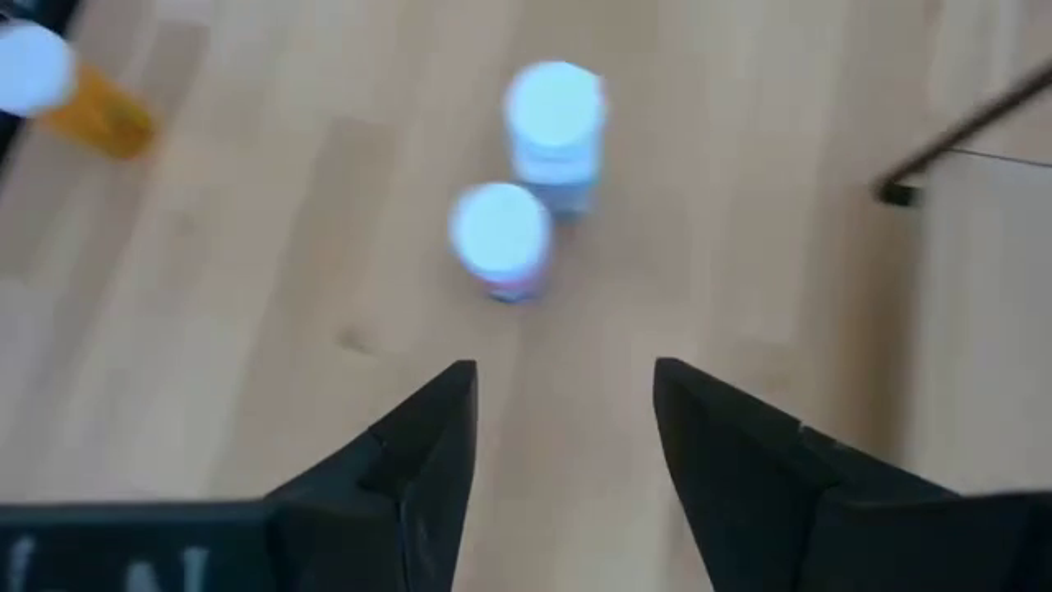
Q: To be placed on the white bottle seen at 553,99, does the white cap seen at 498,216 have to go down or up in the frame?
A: Up
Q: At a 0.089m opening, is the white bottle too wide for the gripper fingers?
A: No
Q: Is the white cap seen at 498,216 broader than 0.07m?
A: No
